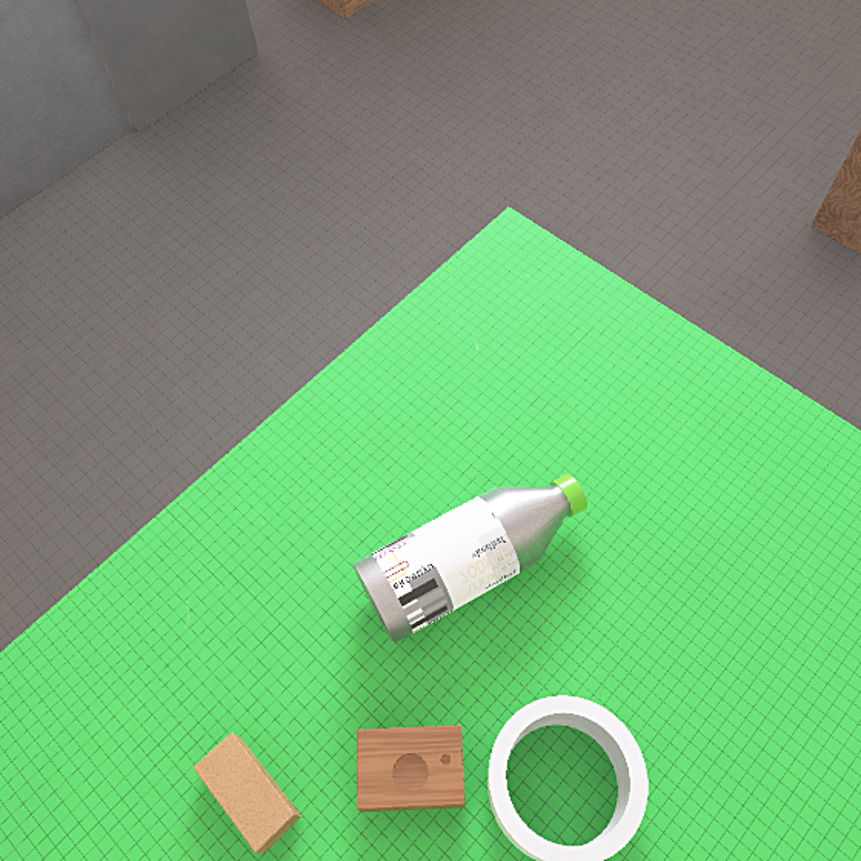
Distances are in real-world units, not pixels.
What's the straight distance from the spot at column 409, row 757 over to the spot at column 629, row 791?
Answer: 14 centimeters
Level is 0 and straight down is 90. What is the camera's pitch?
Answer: 61 deg
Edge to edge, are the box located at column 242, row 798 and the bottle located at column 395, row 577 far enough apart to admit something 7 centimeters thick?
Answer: yes
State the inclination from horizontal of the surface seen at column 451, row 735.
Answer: 0 deg
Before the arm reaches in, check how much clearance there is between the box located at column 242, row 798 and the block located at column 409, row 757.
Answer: 4 centimeters
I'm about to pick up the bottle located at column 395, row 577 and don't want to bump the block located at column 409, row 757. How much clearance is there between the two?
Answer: 6 centimeters
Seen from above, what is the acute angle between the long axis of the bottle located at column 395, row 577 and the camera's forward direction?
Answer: 65 deg
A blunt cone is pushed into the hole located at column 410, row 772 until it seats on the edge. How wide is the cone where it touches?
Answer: 2 centimeters
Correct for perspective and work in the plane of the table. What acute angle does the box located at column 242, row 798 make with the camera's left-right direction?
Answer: 47 deg
